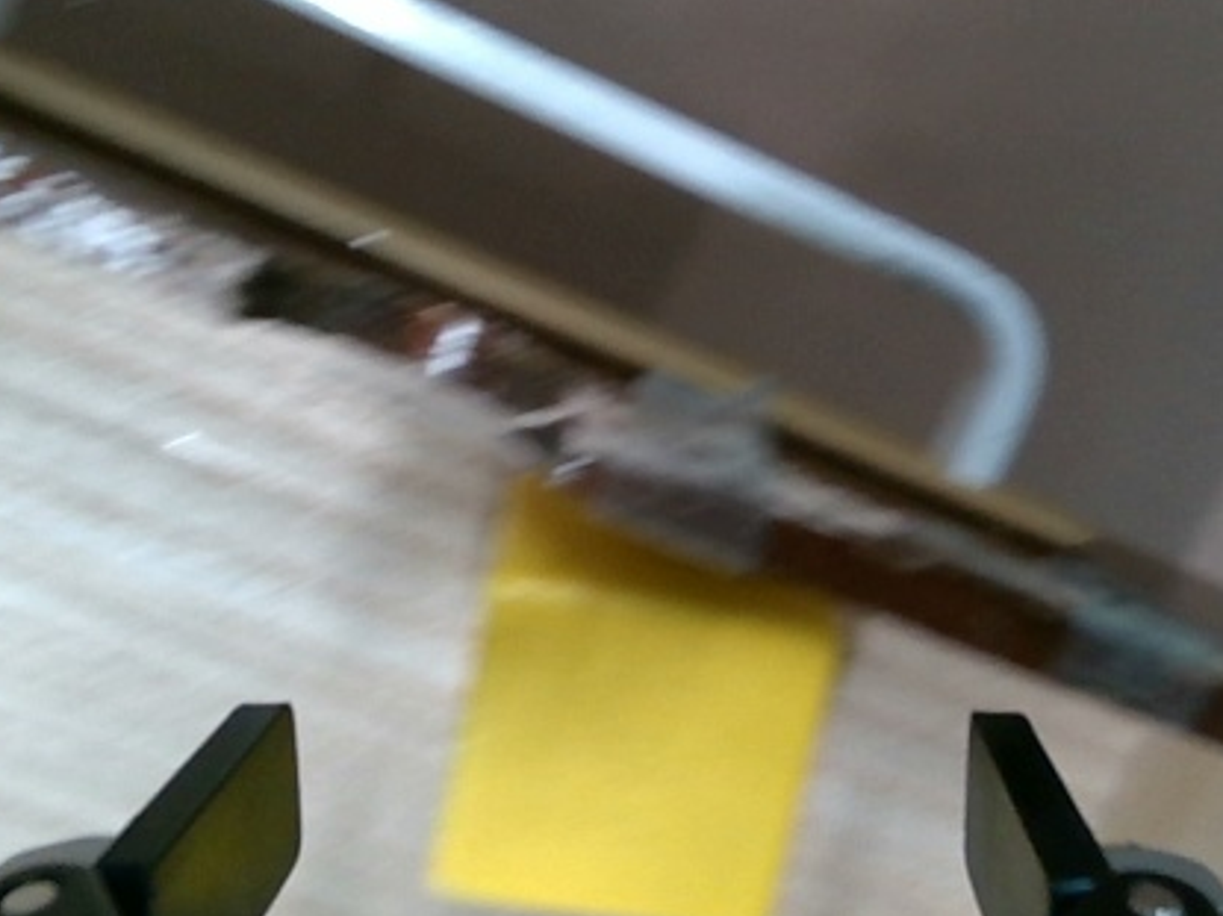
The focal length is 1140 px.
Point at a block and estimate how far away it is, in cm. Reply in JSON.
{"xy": [635, 752], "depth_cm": 16.1}
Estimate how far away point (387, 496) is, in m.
0.20
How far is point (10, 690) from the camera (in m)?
0.20
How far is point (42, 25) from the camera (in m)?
0.28
